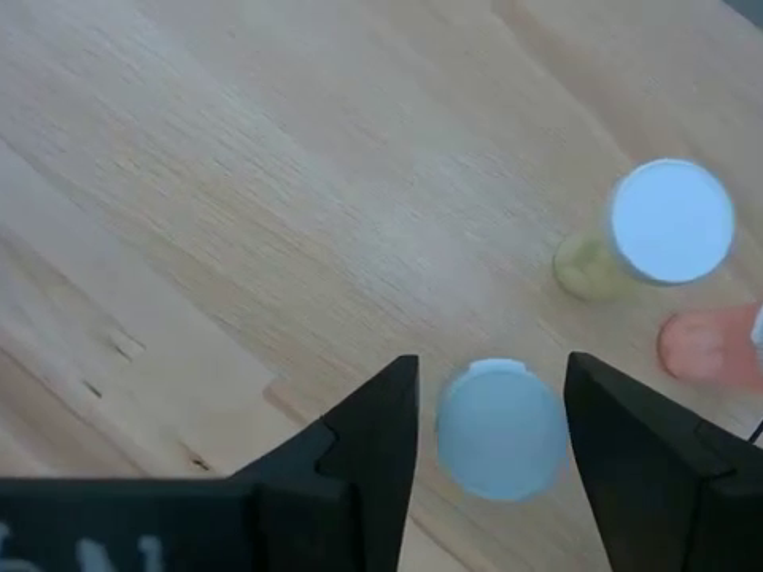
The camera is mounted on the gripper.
### If the yellowish bottle seen at column 654, row 231 and the pale-blue-capped bottle seen at column 498, row 428 were packed in a box in reverse order from how the photo shows them, which side would the yellowish bottle seen at column 654, row 231 be on, right or left? Format: JSON
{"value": "left"}

### Were the photo reflected across its horizontal midline, where would the pale-blue-capped bottle seen at column 498, row 428 end up, left or right? Format: JSON
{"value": "right"}

